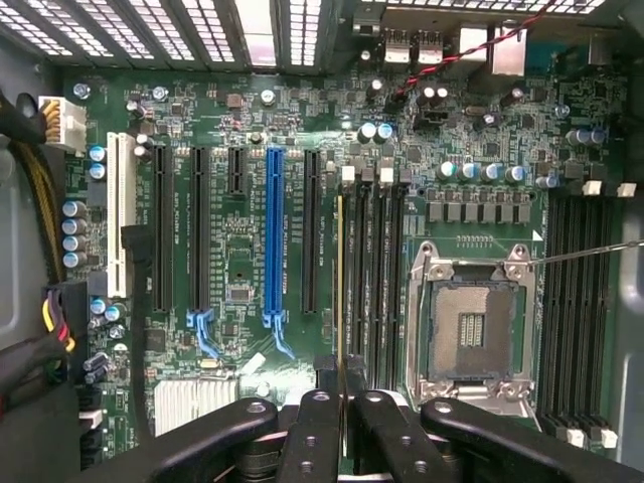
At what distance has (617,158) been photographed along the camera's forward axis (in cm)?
23.4

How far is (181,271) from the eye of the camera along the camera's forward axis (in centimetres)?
22.2

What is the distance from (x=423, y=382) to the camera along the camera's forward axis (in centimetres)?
23.0

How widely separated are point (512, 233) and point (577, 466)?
0.573 ft

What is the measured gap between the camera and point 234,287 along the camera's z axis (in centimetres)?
22.4

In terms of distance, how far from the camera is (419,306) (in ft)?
0.749

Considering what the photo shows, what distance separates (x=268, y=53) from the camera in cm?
19.7

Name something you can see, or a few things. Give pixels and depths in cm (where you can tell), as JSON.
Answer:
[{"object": "ram", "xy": [339, 291]}, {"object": "empty processor socket", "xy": [473, 327], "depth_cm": 23.3}]

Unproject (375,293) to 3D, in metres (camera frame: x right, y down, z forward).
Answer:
(0.031, 0.027, 0.226)

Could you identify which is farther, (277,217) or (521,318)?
(521,318)

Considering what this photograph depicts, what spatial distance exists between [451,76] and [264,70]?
10.5cm

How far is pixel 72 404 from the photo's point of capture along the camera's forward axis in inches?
7.65

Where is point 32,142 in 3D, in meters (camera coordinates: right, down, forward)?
(-0.125, -0.045, 0.169)

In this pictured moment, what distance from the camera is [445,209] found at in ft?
0.743

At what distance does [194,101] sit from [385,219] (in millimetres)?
125

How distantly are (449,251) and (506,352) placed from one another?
0.070m

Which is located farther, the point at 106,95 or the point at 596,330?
the point at 596,330

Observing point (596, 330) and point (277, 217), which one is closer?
point (277, 217)
